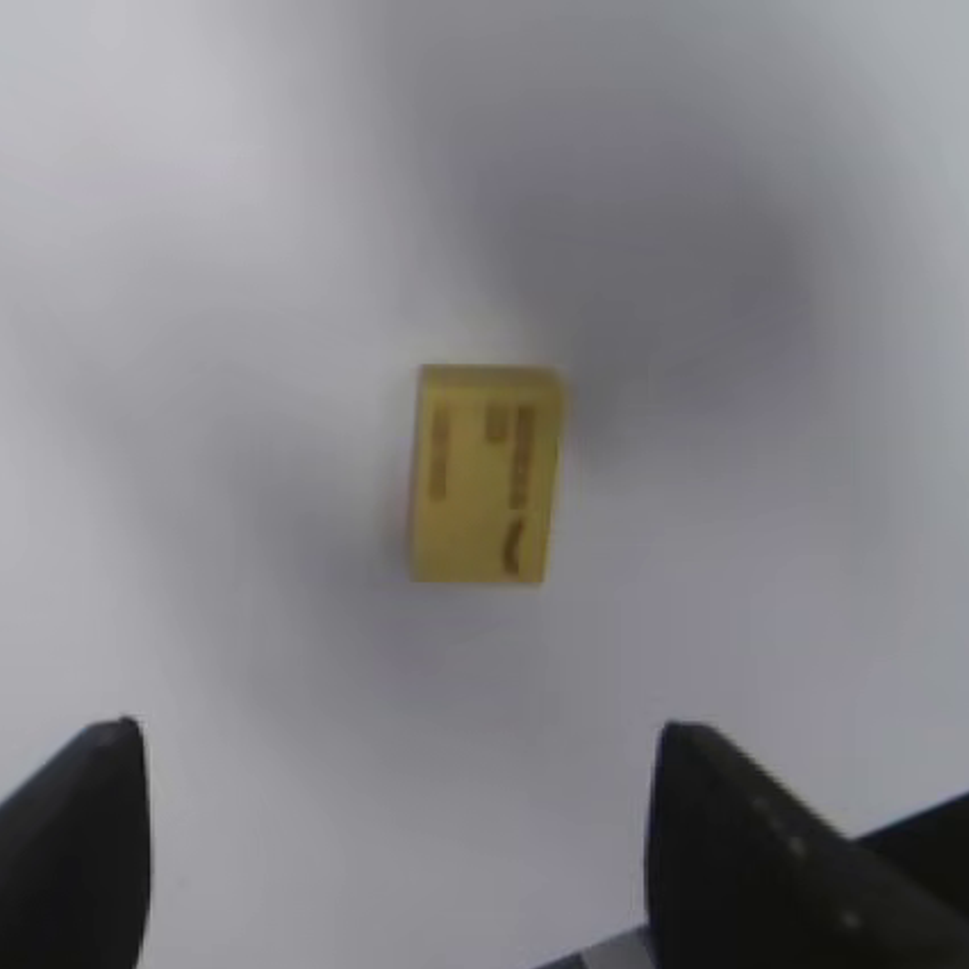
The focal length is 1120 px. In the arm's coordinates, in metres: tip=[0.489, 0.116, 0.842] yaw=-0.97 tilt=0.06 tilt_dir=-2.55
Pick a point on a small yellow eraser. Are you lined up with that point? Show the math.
Small yellow eraser: pixel (492, 421)
Going straight down, the gripper lands at: (390, 528)
Error right in the picture ≈ 0.015 m
Error up in the picture ≈ 0.022 m
Picture right, in the arm's axes = (cos(yaw), sin(yaw)) = (cos(-0.97), sin(-0.97)) = (0.565, -0.825)
Picture up, in the arm's axes = (-sin(yaw), cos(yaw)) = (0.825, 0.565)
Move = error right × picture right + error up × picture up = 0.015 × (0.565, -0.825) + 0.022 × (0.825, 0.565) = (0.027, 0.000) m
Target = tip + move = (0.489, 0.116) + (0.027, 0.000) = (0.516, 0.116) m
Distance to move = √(0.027² + 0.000²) = 0.027 m
Lined up (within 0.02 m)? 0.027 ≥ 0.02, so no
